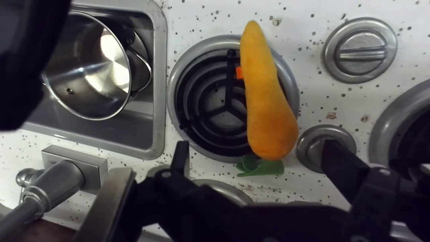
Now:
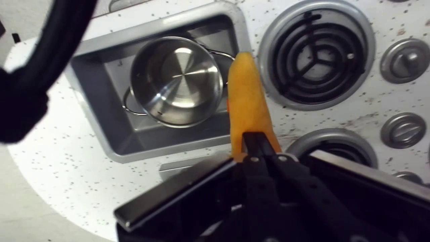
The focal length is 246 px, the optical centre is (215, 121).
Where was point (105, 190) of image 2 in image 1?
out of view
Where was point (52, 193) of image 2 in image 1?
out of view
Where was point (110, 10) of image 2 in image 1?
out of view
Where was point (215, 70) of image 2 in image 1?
[128, 71]
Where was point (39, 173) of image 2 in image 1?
out of view
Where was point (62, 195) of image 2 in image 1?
out of view
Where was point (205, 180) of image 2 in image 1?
on the gripper
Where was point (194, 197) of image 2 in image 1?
on the gripper
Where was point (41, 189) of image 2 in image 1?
out of view
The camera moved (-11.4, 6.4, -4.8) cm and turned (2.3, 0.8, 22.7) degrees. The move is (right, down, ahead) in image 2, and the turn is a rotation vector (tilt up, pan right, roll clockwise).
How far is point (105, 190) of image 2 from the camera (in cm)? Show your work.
Same point in image 1: out of view, so can't triangulate
Depth by eye ≈ 41.0 cm
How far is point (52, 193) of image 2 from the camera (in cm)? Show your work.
Same point in image 1: out of view, so can't triangulate
Depth by eye ≈ 41.1 cm
